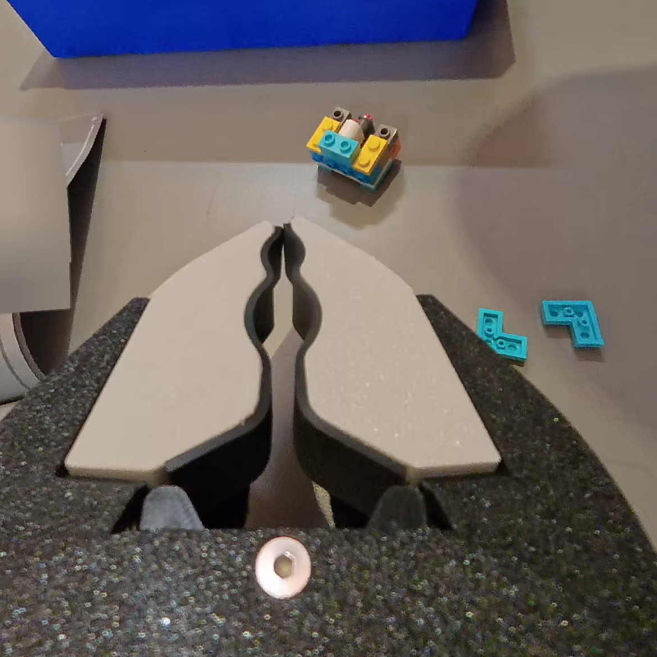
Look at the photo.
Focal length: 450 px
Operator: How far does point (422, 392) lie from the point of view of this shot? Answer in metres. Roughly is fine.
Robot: I'd estimate 0.08 metres.
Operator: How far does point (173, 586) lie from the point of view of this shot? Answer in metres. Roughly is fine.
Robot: I'd estimate 0.05 metres.
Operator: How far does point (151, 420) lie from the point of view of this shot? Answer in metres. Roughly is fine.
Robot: I'd estimate 0.07 metres.
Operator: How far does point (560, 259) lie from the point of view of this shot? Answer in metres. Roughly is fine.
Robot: I'd estimate 0.18 metres.
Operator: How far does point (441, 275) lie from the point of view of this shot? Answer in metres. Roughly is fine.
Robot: I'd estimate 0.18 metres.
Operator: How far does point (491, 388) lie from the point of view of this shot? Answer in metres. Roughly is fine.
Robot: I'd estimate 0.08 metres.
